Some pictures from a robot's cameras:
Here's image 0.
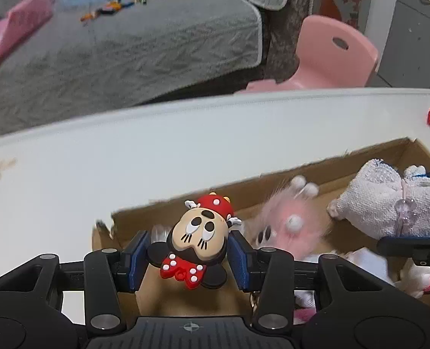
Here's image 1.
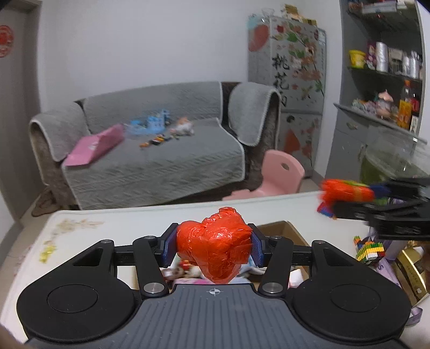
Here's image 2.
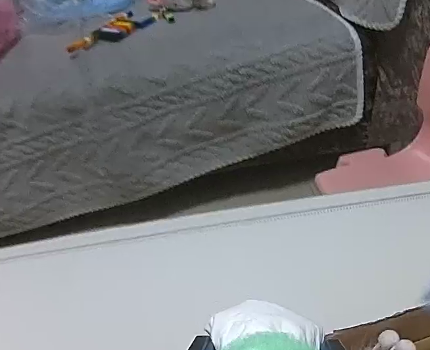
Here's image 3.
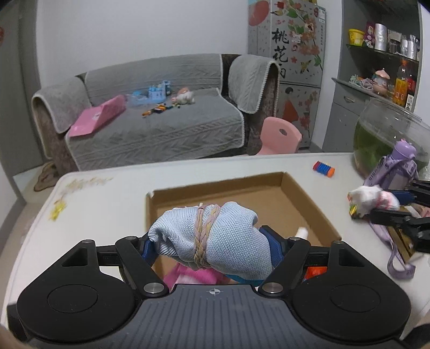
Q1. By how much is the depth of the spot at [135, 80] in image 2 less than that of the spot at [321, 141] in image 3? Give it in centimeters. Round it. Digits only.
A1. 51

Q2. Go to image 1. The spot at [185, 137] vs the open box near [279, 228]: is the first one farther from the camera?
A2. yes

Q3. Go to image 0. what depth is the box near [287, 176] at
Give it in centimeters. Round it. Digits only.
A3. 23

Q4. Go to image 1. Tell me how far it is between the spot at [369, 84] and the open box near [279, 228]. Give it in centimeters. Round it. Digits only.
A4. 144

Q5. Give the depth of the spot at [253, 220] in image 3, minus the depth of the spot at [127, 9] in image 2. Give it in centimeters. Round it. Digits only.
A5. -110

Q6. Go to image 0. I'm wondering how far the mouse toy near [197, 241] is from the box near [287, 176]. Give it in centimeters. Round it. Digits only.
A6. 12

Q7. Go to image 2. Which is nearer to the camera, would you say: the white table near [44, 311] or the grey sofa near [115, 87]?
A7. white table

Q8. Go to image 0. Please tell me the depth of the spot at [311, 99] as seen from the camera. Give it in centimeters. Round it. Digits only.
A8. 38

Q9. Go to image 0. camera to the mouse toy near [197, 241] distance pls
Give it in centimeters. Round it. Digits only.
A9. 13

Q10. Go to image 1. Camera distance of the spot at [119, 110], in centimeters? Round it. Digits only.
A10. 142

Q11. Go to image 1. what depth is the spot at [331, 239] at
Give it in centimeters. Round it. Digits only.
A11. 43

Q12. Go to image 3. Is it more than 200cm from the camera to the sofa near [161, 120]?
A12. no

